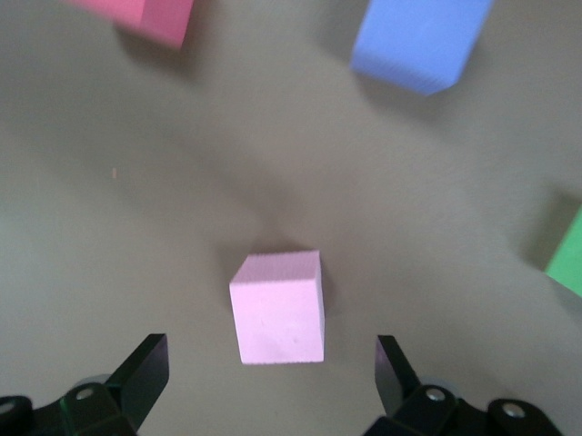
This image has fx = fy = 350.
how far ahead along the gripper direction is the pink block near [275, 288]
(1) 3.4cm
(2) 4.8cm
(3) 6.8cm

3

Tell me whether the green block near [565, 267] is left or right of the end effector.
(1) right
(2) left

1

